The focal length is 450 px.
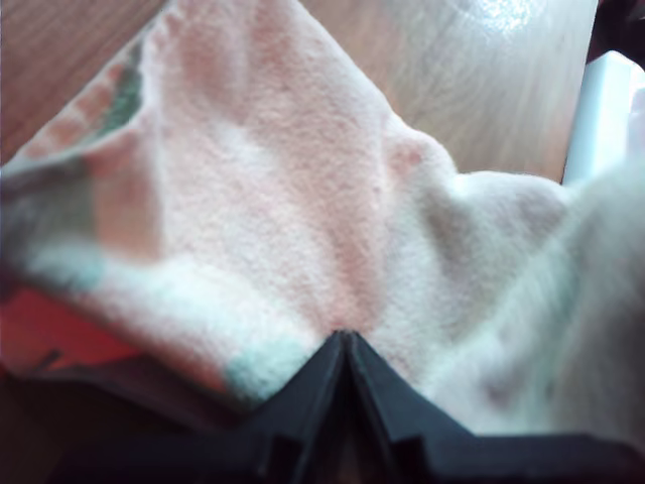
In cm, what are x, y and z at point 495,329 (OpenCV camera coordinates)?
(6.0, 2.9, 16.5)

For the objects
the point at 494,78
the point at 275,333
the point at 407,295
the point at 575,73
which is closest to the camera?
the point at 275,333

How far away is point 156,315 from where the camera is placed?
0.10m

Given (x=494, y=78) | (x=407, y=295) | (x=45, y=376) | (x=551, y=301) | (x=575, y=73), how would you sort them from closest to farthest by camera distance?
1. (x=45, y=376)
2. (x=407, y=295)
3. (x=551, y=301)
4. (x=494, y=78)
5. (x=575, y=73)

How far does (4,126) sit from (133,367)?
60 mm

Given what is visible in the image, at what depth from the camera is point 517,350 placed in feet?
0.55

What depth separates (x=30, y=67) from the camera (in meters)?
0.10

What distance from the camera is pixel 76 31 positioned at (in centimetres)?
11.2

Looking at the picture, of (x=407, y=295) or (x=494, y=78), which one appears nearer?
(x=407, y=295)

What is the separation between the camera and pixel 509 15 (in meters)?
0.24

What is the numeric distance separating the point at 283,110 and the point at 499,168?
0.11 metres

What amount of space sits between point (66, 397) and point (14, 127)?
0.06 meters

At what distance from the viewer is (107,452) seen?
5.6cm

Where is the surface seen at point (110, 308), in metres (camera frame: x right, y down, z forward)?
(-0.048, 0.013, 0.100)

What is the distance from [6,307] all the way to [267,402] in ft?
0.19

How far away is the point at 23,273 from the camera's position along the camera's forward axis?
0.09 m

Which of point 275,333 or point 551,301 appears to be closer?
point 275,333

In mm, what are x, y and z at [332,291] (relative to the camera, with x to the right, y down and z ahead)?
(1, 13, 137)

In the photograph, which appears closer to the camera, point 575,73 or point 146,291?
point 146,291

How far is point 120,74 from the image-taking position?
0.379ft

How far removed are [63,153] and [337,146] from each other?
7.8cm

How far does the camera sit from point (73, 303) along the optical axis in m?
0.10

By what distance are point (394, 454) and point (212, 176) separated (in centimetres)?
8.7
